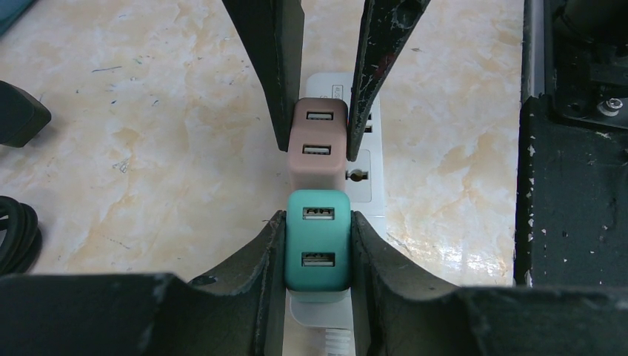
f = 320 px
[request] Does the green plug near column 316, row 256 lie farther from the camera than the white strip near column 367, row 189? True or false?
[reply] False.
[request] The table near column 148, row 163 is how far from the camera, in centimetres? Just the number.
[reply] 22.6
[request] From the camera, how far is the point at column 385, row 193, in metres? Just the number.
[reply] 0.212
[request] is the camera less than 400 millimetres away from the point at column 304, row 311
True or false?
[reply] True.
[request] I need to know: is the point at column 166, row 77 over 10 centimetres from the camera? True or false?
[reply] True.
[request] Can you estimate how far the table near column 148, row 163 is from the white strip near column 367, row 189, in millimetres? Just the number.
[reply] 155
